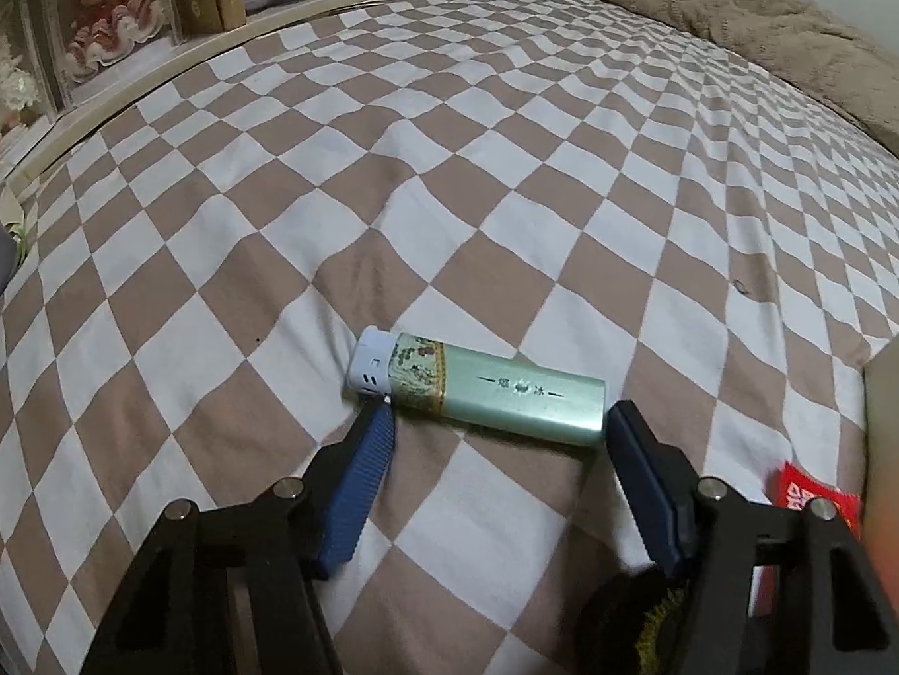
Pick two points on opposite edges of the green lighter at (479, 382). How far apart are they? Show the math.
Physical span ≈ 2.2 cm
Endpoints: (469, 425), (487, 354)
Span in pixels = √((487 - 469)² + (425 - 354)²) = 73 px
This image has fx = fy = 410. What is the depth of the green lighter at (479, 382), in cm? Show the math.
Depth = focal length · physical span / span in pixels = 410 · 2.2 / 73 = 12.4 cm
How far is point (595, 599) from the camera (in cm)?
9.1
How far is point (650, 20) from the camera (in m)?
0.600
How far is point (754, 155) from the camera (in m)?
0.300
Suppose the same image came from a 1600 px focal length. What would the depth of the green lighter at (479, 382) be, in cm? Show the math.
Depth = focal length · physical span / span in pixels = 1600 · 2.2 / 73 = 48.2 cm
